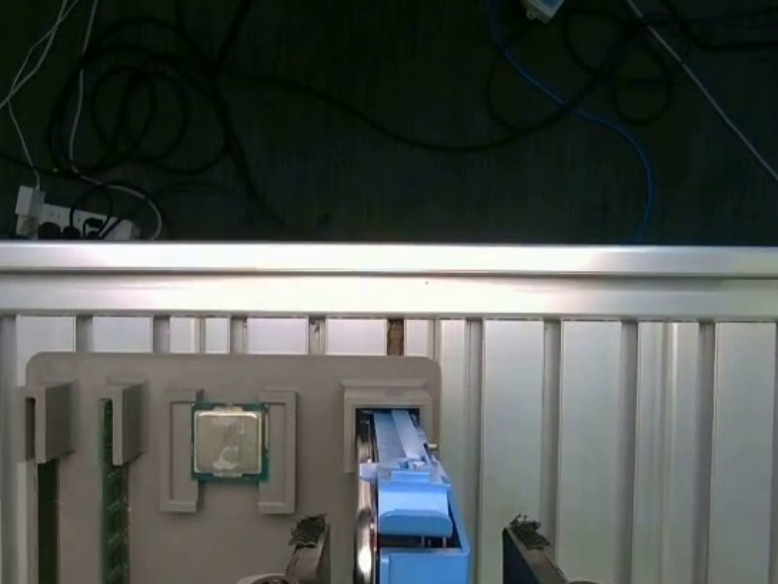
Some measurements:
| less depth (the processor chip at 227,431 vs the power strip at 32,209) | the processor chip |
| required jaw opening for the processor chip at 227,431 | 3.4 centimetres |
